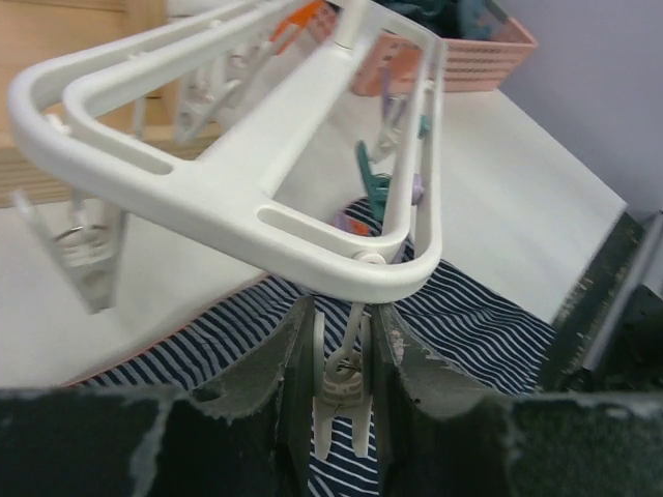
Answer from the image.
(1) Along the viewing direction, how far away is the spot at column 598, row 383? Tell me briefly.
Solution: It's 15.3 inches away.
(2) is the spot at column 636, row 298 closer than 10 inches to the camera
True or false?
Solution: false
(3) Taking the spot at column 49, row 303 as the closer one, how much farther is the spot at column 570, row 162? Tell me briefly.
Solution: Looks like 13.8 inches.
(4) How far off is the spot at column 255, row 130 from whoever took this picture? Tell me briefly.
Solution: That's 5.8 inches.
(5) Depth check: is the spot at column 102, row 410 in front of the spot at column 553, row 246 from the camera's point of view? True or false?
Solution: true
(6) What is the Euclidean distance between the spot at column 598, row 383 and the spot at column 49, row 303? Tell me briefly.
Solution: About 17.1 inches apart.
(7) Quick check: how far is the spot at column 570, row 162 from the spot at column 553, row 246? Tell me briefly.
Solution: Around 7.9 inches, point to point.
